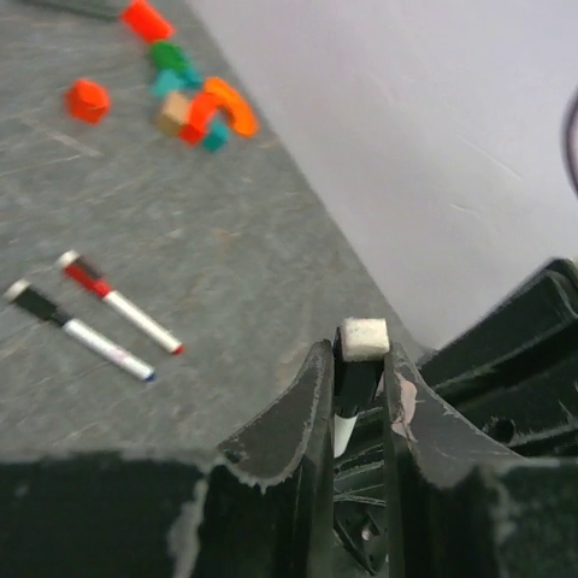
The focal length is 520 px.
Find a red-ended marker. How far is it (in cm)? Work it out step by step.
Pixel: (74, 265)
Opposite edges: (61, 255), (175, 353)
Size in pixels = sqrt((175 - 61)^2 + (353 - 255)^2) = 150 px
Physical size ≈ 11.1 cm
Depth = focal length * physical size / size in pixels = 520 * 11.1 / 150 = 38.5 cm
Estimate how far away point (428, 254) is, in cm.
77.2
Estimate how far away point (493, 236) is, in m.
0.73
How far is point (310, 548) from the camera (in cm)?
6.4
